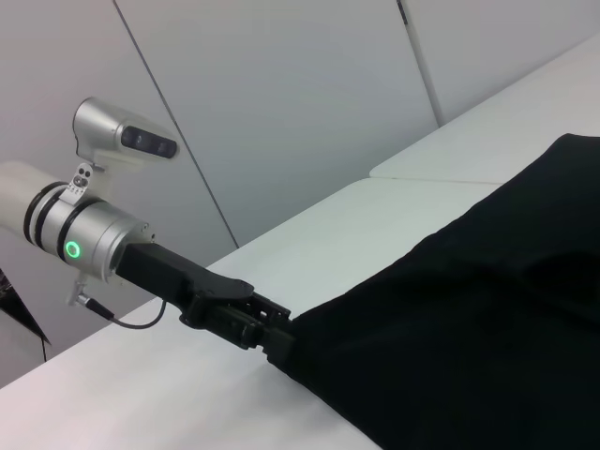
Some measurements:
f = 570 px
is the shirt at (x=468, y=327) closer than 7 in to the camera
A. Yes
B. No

B. No

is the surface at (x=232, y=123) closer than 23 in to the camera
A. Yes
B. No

B. No

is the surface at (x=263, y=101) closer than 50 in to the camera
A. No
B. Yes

B. Yes

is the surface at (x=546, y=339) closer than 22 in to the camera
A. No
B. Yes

B. Yes

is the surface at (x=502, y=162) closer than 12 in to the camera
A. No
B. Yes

A. No

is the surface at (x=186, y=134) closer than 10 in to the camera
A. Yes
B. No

B. No

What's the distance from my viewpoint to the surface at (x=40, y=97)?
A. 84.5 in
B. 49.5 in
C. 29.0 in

C. 29.0 in

